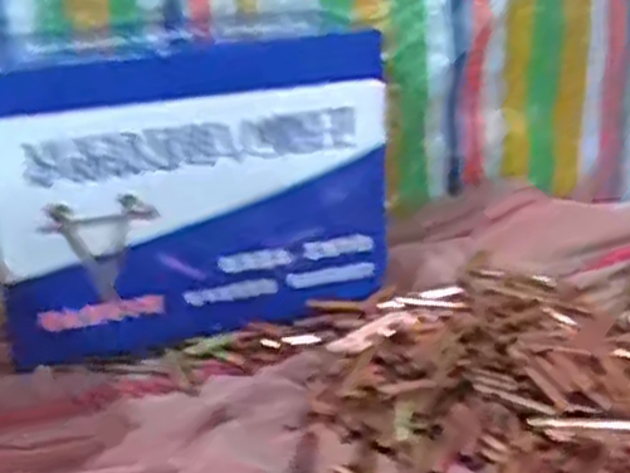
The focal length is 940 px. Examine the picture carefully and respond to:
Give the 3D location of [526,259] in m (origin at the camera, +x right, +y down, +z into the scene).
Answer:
(0.258, 0.028, 1.157)

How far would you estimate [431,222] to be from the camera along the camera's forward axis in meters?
1.13

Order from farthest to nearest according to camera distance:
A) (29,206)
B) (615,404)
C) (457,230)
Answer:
(457,230) → (29,206) → (615,404)

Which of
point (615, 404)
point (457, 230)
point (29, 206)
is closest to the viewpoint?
point (615, 404)

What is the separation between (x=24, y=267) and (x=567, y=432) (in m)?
0.49

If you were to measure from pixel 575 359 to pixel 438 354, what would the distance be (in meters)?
0.12

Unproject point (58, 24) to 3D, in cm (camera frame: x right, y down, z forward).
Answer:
(-26.4, -21.8, 96.6)

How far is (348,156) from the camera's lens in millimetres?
928

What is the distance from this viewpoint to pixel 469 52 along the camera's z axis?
42.80 inches

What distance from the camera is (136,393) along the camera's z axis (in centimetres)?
88.4

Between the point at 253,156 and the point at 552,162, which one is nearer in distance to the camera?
the point at 253,156

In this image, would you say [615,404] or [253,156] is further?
[253,156]

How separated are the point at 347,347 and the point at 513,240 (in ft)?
1.13

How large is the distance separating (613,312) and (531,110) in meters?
0.33

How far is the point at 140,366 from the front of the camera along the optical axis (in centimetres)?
91.3

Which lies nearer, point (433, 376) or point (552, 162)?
point (433, 376)

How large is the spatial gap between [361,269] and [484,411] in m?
0.23

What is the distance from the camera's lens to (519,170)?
44.64 inches

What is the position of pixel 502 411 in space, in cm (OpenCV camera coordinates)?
(15.7, 14.7, 79.6)

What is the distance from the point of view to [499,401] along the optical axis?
0.80 meters

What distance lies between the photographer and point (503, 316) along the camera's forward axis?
921 mm

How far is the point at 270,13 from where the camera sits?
3.286ft

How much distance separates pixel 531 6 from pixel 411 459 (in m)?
0.57
